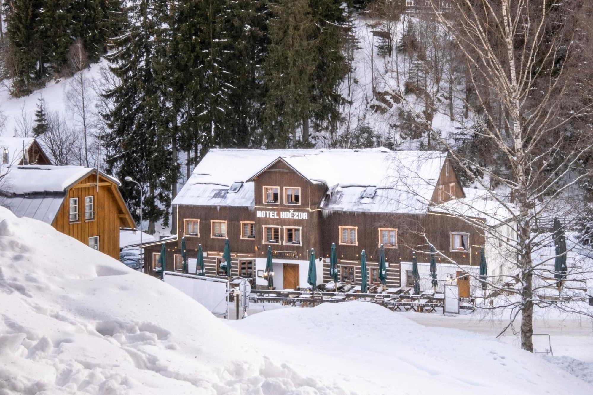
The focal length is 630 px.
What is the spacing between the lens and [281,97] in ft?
150

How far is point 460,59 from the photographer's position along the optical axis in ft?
84.0

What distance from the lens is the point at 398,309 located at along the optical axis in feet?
90.9

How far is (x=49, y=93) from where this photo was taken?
6500 cm

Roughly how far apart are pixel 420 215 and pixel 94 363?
2408 cm

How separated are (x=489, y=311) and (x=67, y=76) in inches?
2189

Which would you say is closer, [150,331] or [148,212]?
[150,331]

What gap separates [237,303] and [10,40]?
52473mm

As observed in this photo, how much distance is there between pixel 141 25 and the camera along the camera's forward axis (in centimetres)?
4803

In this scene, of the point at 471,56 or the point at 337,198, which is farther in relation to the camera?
the point at 337,198

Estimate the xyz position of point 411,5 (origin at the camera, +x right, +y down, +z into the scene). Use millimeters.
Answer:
(10907, -18211, 59406)

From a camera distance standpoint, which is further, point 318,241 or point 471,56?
point 318,241

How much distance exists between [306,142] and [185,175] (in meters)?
11.5

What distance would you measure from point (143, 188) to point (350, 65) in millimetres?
22350

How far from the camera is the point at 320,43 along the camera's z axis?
1900 inches

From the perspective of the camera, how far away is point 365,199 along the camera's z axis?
3309 cm

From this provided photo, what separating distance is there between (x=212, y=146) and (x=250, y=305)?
2006cm

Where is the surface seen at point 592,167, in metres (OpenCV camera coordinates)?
(7.92, -0.80, 16.75)

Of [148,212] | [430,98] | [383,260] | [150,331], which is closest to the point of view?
[150,331]

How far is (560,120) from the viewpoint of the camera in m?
22.6

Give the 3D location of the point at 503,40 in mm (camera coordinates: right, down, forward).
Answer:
(5034, -3827, 15211)

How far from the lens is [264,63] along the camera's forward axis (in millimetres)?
47750

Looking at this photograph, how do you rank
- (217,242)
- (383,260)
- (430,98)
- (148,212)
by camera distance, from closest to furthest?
1. (430,98)
2. (383,260)
3. (217,242)
4. (148,212)
